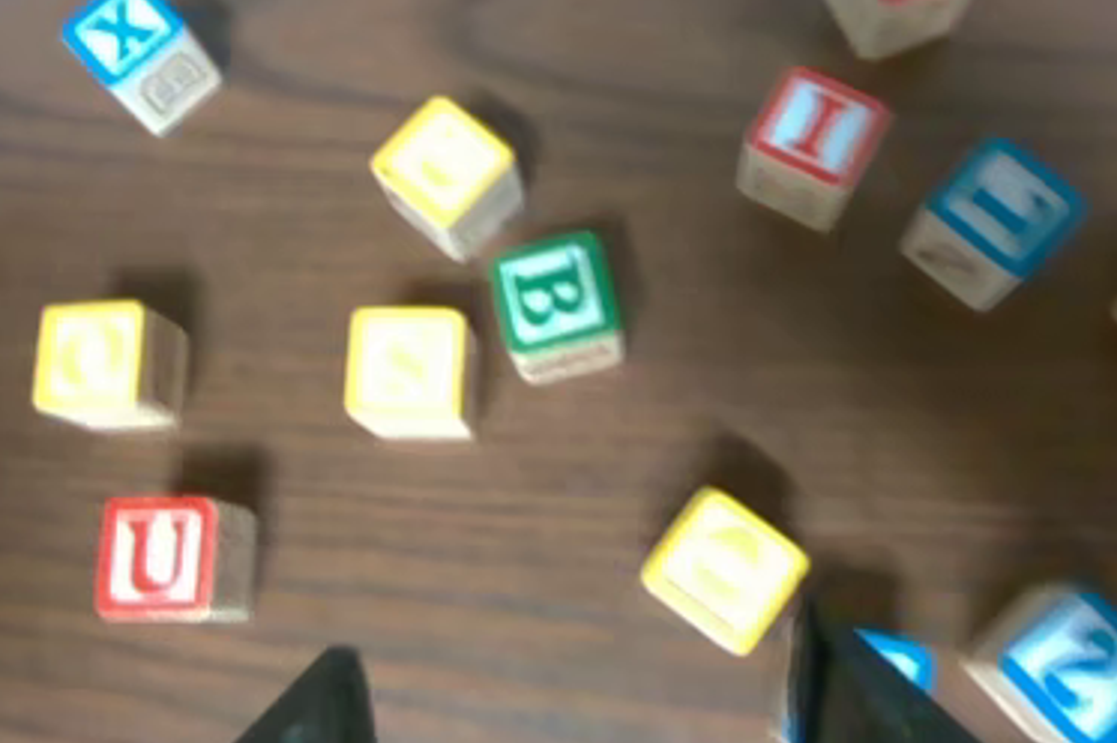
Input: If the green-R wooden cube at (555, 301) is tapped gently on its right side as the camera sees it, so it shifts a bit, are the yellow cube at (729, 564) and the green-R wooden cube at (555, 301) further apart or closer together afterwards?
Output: Further apart
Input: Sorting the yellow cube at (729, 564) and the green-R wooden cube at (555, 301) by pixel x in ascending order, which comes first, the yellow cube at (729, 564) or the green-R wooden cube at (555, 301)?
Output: The green-R wooden cube
